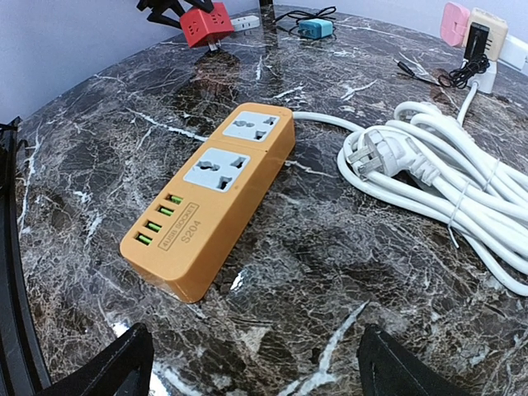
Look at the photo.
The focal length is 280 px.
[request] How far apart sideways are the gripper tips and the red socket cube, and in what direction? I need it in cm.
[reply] 8.3 left
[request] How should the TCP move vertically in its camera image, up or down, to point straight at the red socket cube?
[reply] up
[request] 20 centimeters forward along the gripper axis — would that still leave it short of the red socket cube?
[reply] yes
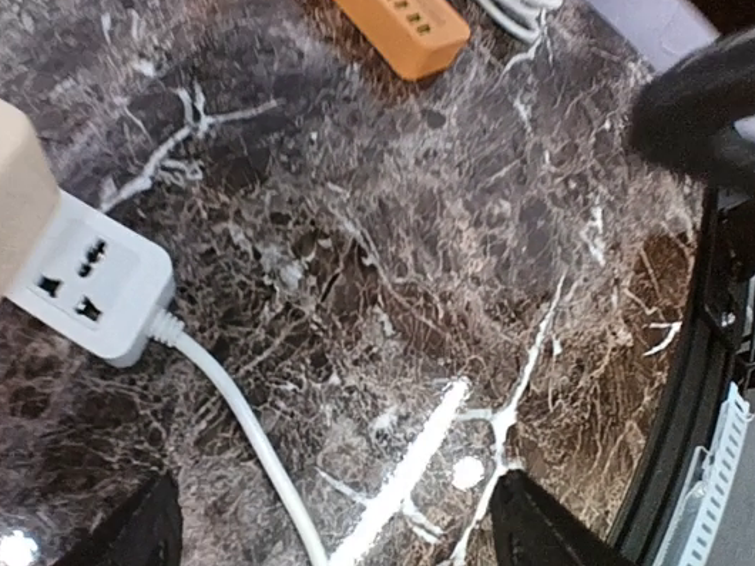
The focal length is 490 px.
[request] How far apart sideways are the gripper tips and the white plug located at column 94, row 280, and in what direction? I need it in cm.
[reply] 9.3 left
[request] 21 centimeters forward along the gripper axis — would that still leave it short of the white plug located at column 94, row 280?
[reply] no
